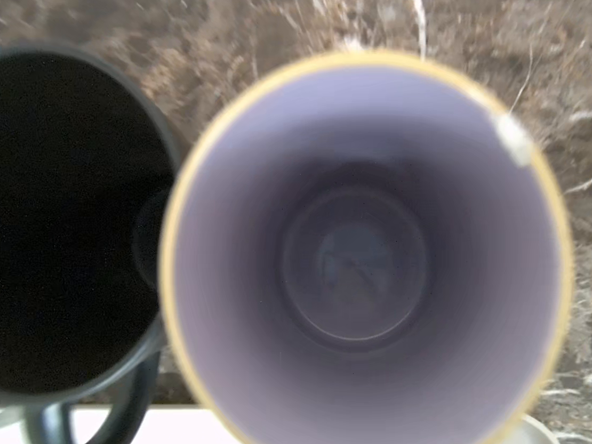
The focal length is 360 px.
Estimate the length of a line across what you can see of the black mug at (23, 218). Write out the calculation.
True size ≈ 8.8 cm
Edge pixels: (4, 403), (42, 44)
Apparent size = sqrt((42 - 4)^2 + (403 - 44)^2) = 361 px
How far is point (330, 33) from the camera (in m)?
0.19
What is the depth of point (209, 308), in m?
0.09
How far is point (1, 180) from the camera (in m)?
0.12
